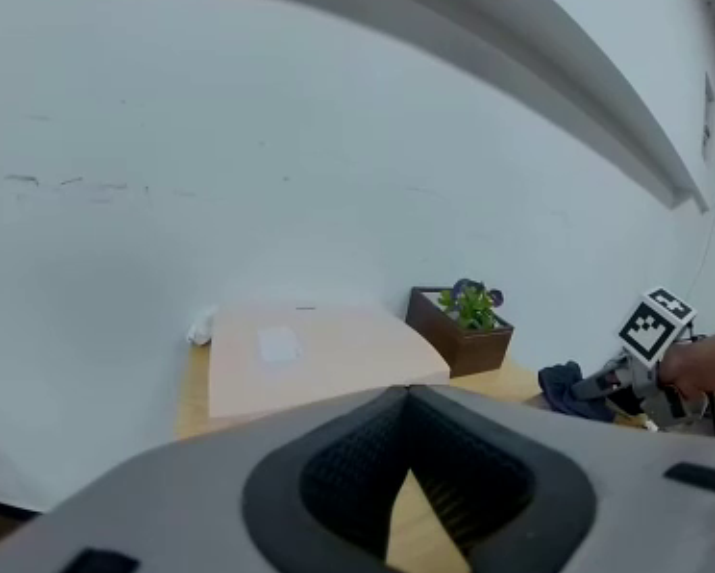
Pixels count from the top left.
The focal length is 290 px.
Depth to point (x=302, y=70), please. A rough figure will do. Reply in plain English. The photo places point (x=302, y=70) at a depth of 40 cm.
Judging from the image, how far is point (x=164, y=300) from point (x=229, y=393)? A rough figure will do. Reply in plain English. Point (x=164, y=300) and point (x=229, y=393) sit about 26 cm from each other.
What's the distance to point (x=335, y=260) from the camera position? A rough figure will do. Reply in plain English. Point (x=335, y=260) appears at a camera distance of 55 cm.
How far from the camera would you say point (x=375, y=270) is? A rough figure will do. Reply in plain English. In camera coordinates, point (x=375, y=270) has a depth of 59 cm.
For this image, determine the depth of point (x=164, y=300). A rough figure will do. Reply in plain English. Measured from the camera, point (x=164, y=300) is 47 cm away.
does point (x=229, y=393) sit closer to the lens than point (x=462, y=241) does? Yes.
